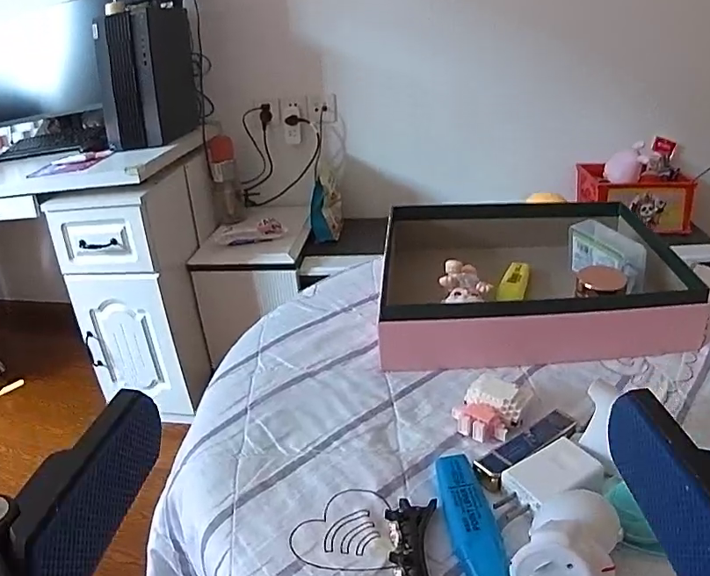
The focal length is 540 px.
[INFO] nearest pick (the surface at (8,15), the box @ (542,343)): The box @ (542,343)
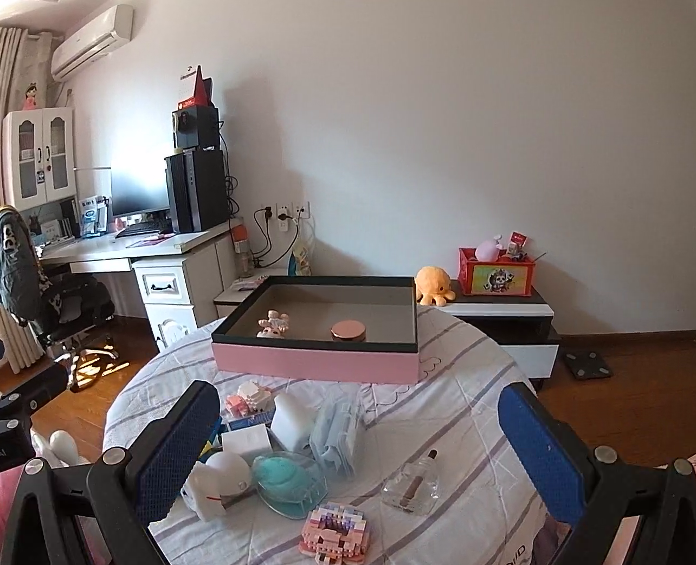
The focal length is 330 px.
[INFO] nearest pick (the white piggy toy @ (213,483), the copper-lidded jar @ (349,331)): The white piggy toy
